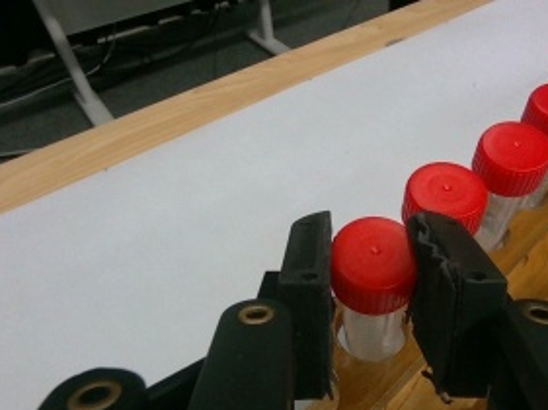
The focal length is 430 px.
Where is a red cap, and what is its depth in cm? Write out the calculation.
Pixel: (371, 258)
Edges: (373, 217), (373, 313)
Apparent size = 313 − 217 = 96 px
Physical size ≈ 2.1 cm
Depth = focal length × physical size ÷ apparent size = 430 × 2.1 ÷ 96 = 9.4 cm
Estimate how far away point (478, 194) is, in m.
0.09
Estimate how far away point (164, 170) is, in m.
0.32
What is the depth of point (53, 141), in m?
1.40
